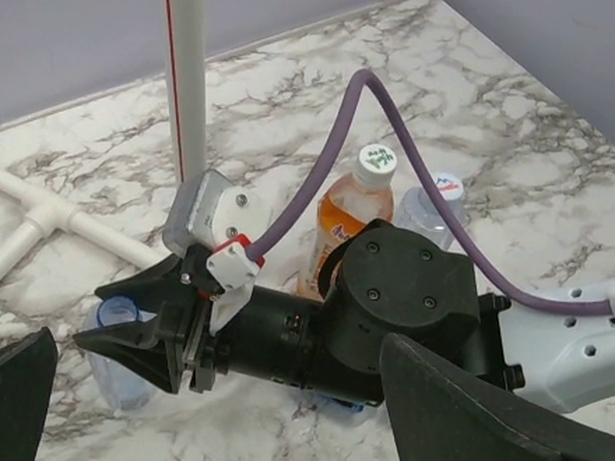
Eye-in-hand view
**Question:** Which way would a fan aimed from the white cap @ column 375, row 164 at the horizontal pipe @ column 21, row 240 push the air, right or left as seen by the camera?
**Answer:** Left

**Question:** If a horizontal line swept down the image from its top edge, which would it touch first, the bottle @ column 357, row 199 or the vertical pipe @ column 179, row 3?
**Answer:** The vertical pipe

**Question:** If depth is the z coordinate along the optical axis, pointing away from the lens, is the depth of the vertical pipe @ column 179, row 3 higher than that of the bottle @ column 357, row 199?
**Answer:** No

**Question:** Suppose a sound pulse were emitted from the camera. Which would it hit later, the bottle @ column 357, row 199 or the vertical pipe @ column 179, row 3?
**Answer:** The bottle

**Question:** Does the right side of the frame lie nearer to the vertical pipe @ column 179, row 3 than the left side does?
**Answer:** No

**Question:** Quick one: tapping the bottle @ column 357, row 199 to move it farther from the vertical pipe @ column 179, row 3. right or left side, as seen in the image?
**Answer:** Left

